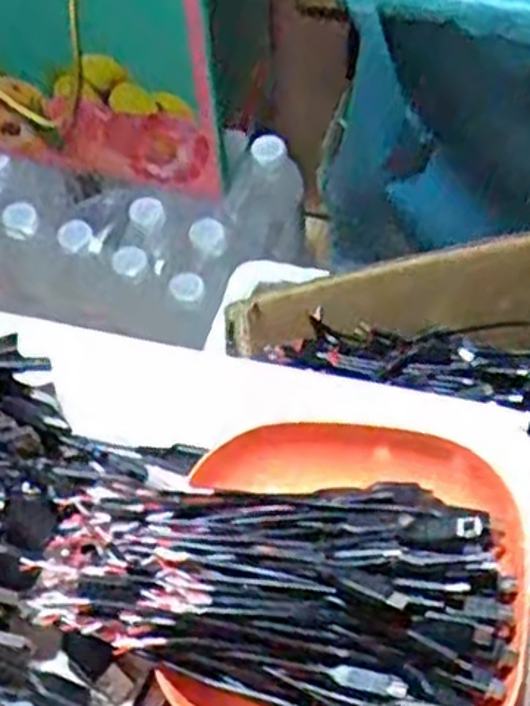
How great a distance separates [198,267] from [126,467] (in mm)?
480

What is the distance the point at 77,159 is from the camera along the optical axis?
0.890m

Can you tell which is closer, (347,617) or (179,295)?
(347,617)

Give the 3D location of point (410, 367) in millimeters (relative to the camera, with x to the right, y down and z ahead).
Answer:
(90, 10, 600)

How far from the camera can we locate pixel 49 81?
822 mm

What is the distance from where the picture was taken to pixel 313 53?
2.720 ft

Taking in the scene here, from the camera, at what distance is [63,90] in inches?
32.48

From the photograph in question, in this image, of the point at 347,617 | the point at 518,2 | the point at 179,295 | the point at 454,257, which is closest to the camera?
the point at 347,617

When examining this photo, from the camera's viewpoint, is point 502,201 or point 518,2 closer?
point 518,2

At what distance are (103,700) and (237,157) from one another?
24.59 inches

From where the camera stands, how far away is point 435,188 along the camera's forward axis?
707mm

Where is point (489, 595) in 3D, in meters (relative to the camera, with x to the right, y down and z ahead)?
(0.085, 0.091, 0.360)

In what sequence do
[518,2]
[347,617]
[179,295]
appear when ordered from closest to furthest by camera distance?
1. [347,617]
2. [518,2]
3. [179,295]

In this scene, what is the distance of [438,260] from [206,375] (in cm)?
24.8

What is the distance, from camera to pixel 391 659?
1.140 feet

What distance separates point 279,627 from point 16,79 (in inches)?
24.10

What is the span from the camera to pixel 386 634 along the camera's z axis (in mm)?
348

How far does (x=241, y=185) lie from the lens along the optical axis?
0.932 metres

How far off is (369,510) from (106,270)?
534 mm

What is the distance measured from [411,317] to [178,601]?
37.1 cm

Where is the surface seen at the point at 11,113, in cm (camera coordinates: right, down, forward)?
(-22.3, -20.9, 88.8)

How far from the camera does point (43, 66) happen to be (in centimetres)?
80.9
